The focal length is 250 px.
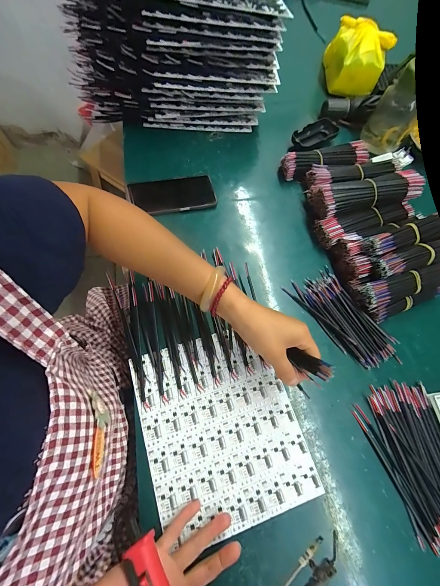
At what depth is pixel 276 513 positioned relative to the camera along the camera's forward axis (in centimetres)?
31.7

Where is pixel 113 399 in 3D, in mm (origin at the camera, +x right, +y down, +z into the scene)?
(-122, 122, 292)

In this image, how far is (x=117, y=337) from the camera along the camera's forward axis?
493 millimetres

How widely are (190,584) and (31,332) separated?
31.2 cm

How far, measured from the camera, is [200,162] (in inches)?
20.56

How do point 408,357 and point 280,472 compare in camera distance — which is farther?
point 408,357

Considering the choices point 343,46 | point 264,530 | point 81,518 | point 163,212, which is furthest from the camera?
point 343,46

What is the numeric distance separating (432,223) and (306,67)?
2.475 ft

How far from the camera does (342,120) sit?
0.582 meters

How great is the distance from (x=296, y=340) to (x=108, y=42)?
570 mm

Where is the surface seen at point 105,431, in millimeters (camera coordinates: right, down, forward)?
(-111, 135, 248)

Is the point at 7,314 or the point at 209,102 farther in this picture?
the point at 209,102

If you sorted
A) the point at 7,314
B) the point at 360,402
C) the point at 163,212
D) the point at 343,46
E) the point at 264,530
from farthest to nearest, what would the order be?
the point at 343,46, the point at 163,212, the point at 360,402, the point at 264,530, the point at 7,314

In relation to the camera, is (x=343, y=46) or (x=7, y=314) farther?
(x=343, y=46)

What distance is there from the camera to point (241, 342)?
0.392 m

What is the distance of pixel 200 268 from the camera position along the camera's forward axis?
0.961ft

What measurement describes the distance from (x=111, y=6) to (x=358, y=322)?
2.036 ft

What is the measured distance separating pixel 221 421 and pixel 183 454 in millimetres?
63

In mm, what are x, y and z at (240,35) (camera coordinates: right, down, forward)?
(35, -428, 423)

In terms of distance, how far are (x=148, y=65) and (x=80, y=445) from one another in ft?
1.934

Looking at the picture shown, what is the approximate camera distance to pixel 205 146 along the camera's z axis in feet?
1.772

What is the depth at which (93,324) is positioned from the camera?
49.4 centimetres

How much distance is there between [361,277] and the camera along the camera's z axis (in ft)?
1.369
